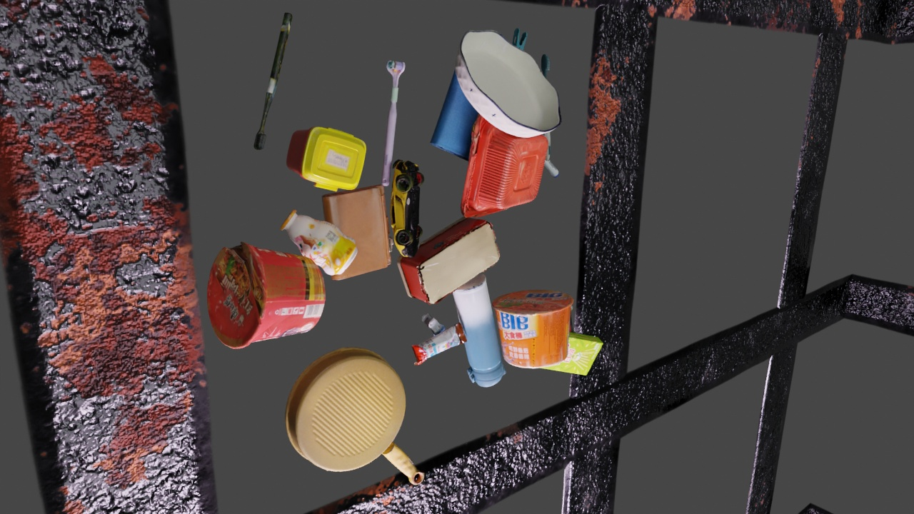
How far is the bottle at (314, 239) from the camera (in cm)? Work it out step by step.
Opposite edges: (287, 216), (351, 264)
Real size ≈ 11.3 cm
Size in the image = sqrt((351 - 287)^2 + (264 - 216)^2) = 80 px
Focal length ≈ 660 px
Distance from the camera = focal length * real size / size in the image = 660 * 11.3 / 80 = 93.2 cm
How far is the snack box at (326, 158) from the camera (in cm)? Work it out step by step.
Opposite edges: (286, 158), (365, 158)
Real size ≈ 10.9 cm
Size in the image = 365 - 286 = 79 px
Distance from the camera = focal length * real size / size in the image = 660 * 10.9 / 79 = 91.1 cm
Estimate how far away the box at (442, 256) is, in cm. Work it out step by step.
Opposite edges: (404, 288), (493, 230)
Real size ≈ 18.0 cm
Size in the image = sqrt((493 - 404)^2 + (288 - 230)^2) = 106 px
Distance from the camera = focal length * real size / size in the image = 660 * 18.0 / 106 = 112.1 cm
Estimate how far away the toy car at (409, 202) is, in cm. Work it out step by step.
Opposite edges: (408, 160), (404, 256)
Real size ≈ 15.1 cm
Size in the image = sqrt((408 - 404)^2 + (256 - 160)^2) = 96 px
Distance from the camera = focal length * real size / size in the image = 660 * 15.1 / 96 = 103.8 cm
